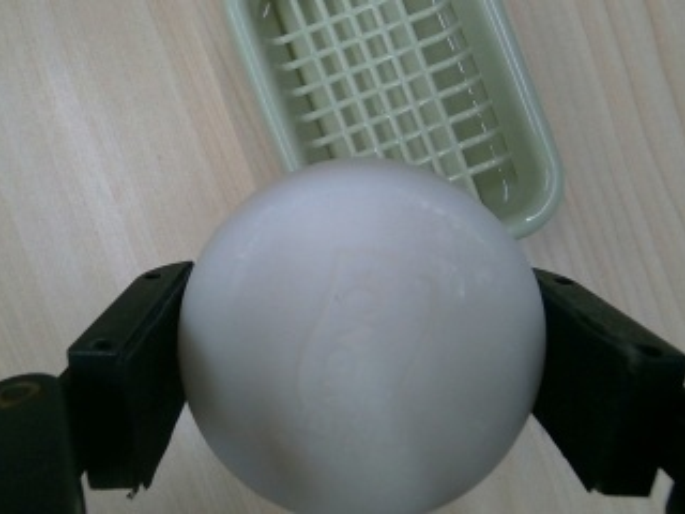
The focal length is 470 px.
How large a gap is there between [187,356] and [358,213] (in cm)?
3.8

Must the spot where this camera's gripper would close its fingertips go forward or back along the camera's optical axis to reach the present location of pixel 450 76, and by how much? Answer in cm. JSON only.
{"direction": "forward", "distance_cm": 5.6}

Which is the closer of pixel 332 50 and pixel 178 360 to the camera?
pixel 178 360

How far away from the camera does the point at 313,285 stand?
0.230 feet

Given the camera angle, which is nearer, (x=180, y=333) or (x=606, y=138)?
(x=180, y=333)

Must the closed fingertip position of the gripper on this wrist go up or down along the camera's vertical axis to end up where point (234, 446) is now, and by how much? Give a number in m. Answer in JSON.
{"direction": "down", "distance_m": 0.025}

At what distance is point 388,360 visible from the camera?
71 millimetres

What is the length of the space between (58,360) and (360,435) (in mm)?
156

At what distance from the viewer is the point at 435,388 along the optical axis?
73 millimetres

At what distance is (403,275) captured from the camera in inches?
2.78

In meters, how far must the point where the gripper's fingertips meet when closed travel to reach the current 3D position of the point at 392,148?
0.076

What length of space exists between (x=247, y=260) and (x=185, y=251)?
0.386ft

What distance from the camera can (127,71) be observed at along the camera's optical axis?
0.176 m

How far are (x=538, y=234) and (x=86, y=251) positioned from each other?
7.04 inches

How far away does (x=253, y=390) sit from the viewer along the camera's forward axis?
0.240ft

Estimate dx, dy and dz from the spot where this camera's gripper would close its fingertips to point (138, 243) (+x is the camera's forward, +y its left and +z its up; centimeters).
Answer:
(6.5, 8.0, 1.2)

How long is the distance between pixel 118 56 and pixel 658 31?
212 millimetres

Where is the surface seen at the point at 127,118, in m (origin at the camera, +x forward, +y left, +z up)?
(0.176, 0.085, 0.054)

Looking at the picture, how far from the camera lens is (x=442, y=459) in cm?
7.4

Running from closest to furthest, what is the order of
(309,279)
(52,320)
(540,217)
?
(309,279), (540,217), (52,320)

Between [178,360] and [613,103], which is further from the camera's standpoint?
[613,103]

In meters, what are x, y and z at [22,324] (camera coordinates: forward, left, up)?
(0.175, 0.128, -0.027)

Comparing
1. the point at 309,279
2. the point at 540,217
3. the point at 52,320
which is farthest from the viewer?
the point at 52,320

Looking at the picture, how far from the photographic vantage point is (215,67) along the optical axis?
7.01 inches

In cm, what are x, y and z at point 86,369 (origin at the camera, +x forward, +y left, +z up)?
(6.2, 3.6, -1.6)

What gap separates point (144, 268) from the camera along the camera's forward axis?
0.584ft

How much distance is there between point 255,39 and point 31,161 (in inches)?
4.08
